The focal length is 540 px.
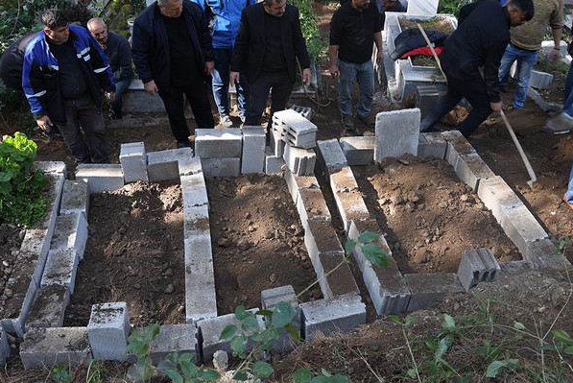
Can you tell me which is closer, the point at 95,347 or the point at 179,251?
the point at 95,347

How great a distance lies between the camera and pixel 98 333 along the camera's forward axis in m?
3.39

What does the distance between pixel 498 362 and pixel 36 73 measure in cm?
428

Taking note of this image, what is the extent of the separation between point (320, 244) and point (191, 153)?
5.60 feet

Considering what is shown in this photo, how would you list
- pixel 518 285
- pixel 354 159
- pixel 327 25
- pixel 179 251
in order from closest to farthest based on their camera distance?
1. pixel 518 285
2. pixel 179 251
3. pixel 354 159
4. pixel 327 25

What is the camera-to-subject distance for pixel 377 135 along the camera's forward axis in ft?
17.4

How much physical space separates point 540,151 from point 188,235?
4.01 m

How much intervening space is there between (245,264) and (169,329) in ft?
3.15

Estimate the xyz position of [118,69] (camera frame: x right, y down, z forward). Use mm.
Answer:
(-1989, -1447, 6467)

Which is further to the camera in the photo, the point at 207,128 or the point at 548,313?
the point at 207,128

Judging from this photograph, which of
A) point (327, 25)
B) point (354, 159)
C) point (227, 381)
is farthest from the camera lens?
point (327, 25)

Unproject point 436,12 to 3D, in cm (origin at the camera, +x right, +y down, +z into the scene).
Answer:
(250, -298, 890)

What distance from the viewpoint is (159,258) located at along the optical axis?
4.44 m

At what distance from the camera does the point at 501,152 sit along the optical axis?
19.5 feet

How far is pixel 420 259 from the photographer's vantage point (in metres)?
4.47

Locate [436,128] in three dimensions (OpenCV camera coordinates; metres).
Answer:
(1.78, -0.76, 6.41)

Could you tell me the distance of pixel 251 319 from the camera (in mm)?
2661

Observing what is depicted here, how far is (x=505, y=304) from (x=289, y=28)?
10.8 ft

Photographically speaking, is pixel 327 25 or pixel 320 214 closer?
pixel 320 214

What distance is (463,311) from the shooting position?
364 cm

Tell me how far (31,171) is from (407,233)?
3308mm

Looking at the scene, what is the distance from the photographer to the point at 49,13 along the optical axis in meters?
4.52

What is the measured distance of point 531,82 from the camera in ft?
24.1
